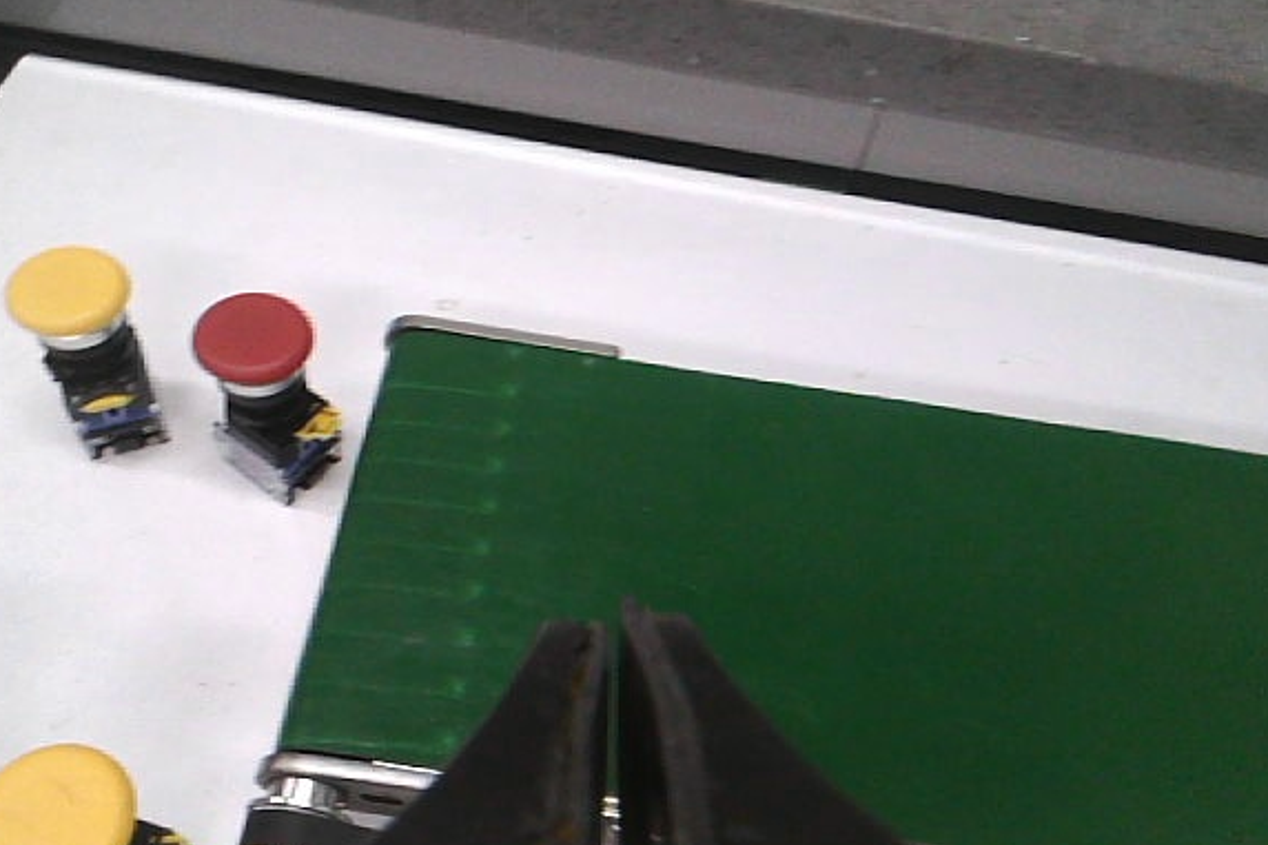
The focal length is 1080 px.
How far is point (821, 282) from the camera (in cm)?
49.8
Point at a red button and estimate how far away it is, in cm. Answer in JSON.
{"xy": [256, 333], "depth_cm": 35.4}
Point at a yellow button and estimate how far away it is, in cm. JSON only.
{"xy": [54, 819], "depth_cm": 26.3}
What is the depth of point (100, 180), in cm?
48.7
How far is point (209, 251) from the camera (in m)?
0.469
